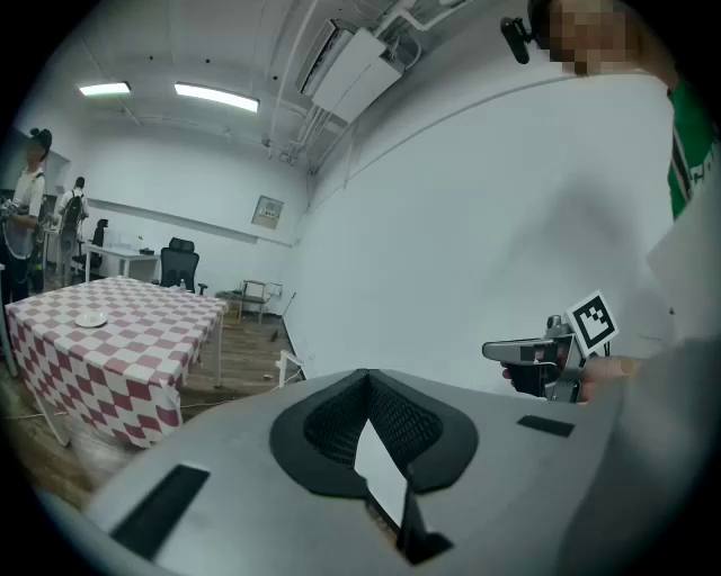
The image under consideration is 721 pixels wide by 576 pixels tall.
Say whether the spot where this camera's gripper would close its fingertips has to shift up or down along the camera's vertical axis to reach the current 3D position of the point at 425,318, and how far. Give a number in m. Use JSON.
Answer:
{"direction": "down", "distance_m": 0.068}

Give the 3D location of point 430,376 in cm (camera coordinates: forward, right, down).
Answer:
(54.2, 23.6, 31.8)

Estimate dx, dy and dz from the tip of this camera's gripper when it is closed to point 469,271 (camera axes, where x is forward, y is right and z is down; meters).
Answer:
(0.403, 0.341, -0.105)

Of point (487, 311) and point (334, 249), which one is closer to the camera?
point (487, 311)

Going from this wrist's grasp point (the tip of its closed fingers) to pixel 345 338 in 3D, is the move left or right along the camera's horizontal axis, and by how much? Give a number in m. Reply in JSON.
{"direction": "left", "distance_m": 0.129}

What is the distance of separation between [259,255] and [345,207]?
2.198m

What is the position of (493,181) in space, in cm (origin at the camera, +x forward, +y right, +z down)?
(46.1, 46.1, -37.6)

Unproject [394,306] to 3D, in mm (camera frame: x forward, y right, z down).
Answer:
(771, 141, 90)

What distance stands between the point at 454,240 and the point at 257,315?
3.445 metres

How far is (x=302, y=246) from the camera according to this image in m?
2.705

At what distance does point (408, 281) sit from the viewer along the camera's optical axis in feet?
2.399

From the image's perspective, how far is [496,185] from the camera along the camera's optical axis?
0.454 m

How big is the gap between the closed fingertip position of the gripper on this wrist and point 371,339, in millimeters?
780

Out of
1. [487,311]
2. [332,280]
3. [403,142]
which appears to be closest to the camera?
[487,311]

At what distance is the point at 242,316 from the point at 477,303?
132.39 inches

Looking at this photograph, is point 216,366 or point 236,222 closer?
point 216,366

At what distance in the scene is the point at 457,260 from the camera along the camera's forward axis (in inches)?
21.80

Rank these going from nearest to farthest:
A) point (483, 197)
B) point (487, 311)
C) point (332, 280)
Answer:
point (487, 311), point (483, 197), point (332, 280)

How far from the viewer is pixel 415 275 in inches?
27.83

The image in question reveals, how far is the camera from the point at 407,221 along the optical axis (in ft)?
2.657

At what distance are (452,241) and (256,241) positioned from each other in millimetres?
3246

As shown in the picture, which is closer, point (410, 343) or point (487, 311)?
point (487, 311)

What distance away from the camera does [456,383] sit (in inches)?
18.18

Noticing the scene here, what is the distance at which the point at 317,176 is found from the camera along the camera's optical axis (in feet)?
9.950

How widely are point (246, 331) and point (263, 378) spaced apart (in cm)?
114.7

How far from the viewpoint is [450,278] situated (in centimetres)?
56.8

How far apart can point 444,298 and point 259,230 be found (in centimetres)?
326.4
